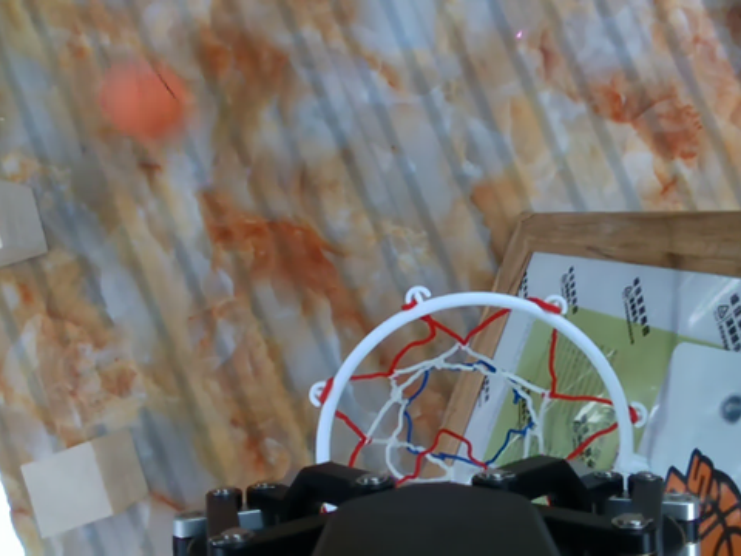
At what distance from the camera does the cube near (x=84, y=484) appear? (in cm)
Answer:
52.6 cm
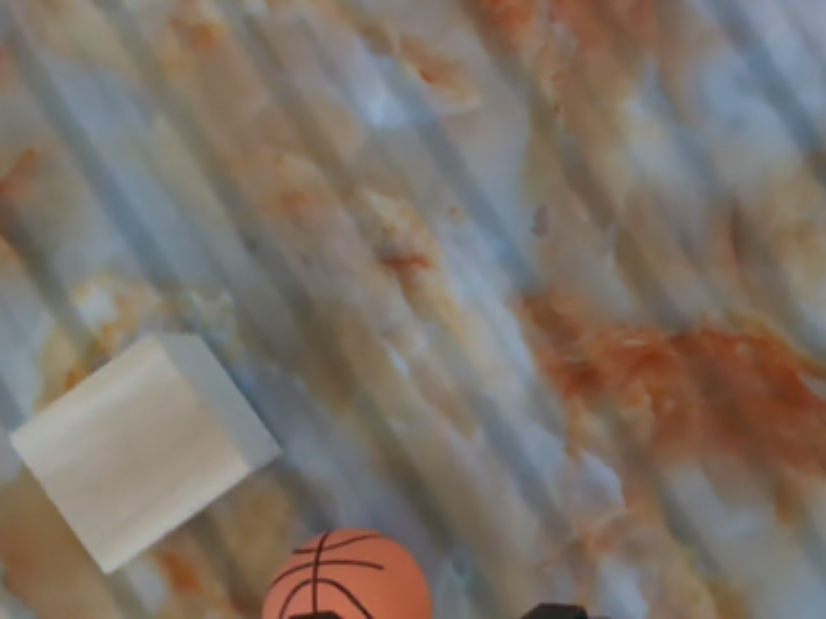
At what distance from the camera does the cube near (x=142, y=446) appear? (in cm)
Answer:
34.5 cm
